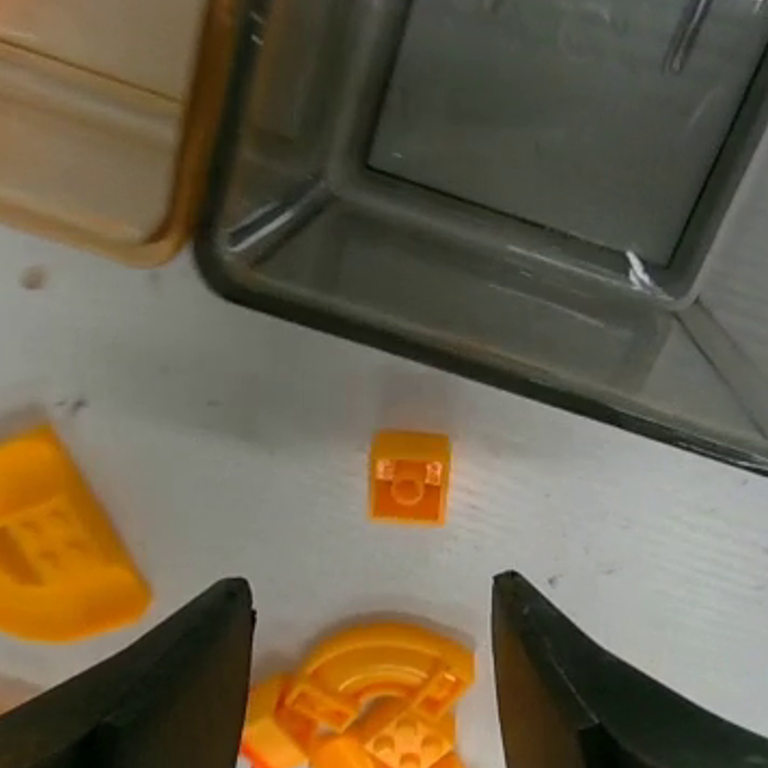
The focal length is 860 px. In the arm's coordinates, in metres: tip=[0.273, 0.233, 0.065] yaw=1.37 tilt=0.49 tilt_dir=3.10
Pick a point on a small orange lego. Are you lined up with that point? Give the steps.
Small orange lego: at (408, 464)
Going straight down, the gripper lands at: (388, 522)
Error right in the image ≈ 0.004 m
Error up in the image ≈ 0.012 m
Image right, in the arm's axes = (cos(yaw), sin(yaw)) = (cos(1.37), sin(1.37)) = (0.199, 0.980)
Image up, in the arm's axes = (-sin(yaw), cos(yaw)) = (-0.980, 0.199)
Move = error right × image right + error up × image up = 0.004 × (0.199, 0.980) + 0.012 × (-0.980, 0.199) = (-0.011, 0.006) m
Goal = tip + move = (0.273, 0.233) + (-0.011, 0.006) = (0.262, 0.239) m
Distance to move = √((-0.011)² + 0.006²) = 0.013 m
Lined up (within 0.02 m)? 0.013 < 0.02, so yes
